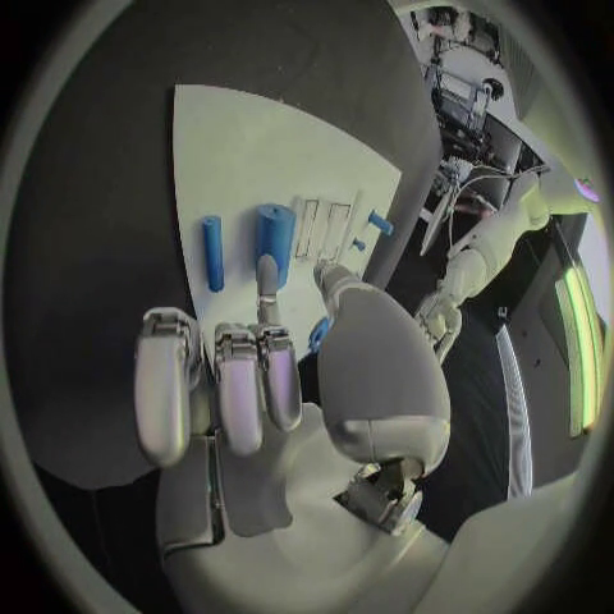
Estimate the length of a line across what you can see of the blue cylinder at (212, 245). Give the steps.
Physical size ≈ 4.9 cm
Edges: (211, 216), (215, 290)
Apparent size = √((215 − 211)² + (290 − 216)²) = 74 px
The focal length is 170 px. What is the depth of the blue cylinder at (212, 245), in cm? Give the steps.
Distance from the camera = focal length × physical size ÷ apparent size = 170 × 4.9 ÷ 74 = 11.3 cm
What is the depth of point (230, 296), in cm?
16.9
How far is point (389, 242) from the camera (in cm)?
46.3
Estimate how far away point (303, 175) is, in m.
0.15
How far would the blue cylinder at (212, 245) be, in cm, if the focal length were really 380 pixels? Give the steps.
Distance from the camera = focal length × physical size ÷ apparent size = 380 × 4.9 ÷ 74 = 25.2 cm
